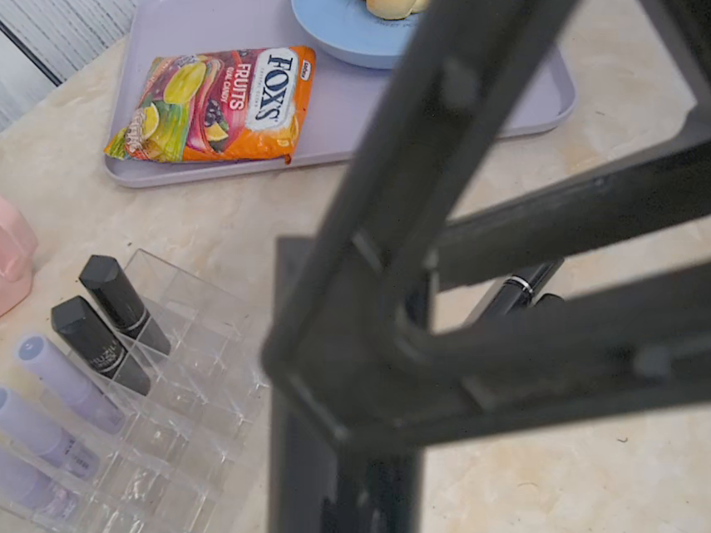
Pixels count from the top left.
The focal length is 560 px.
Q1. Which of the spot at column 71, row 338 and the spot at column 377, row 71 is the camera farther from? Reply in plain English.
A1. That would be the spot at column 377, row 71.

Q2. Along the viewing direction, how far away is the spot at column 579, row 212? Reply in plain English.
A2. 89 mm from the camera.

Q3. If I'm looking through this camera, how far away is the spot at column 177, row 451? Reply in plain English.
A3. Looks like 309 mm.

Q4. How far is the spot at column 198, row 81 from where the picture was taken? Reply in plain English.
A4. Approximately 444 mm.

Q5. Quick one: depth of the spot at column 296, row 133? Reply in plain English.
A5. 431 mm from the camera.

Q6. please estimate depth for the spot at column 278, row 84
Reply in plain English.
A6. Around 445 mm.

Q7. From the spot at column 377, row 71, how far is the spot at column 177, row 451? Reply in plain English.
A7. 327 mm

